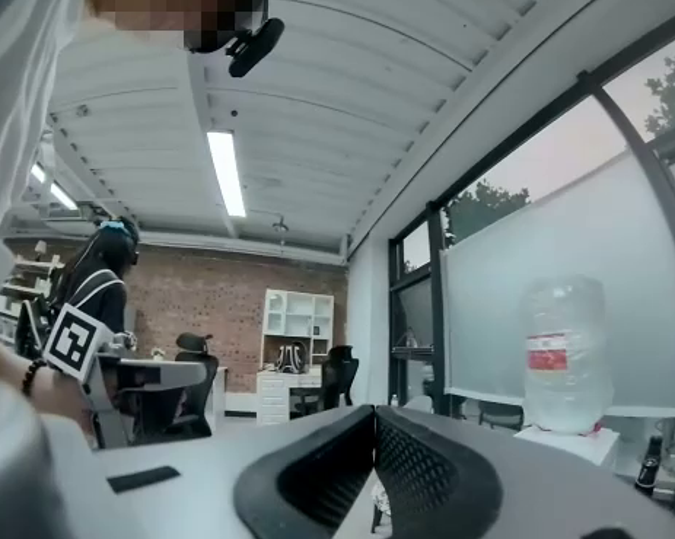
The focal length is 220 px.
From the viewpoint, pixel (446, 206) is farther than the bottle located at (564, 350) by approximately 1.62m.
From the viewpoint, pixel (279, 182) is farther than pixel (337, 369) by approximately 0.44m.
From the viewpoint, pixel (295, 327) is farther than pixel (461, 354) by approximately 1.70m.
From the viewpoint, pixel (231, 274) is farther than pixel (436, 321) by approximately 1.71m.
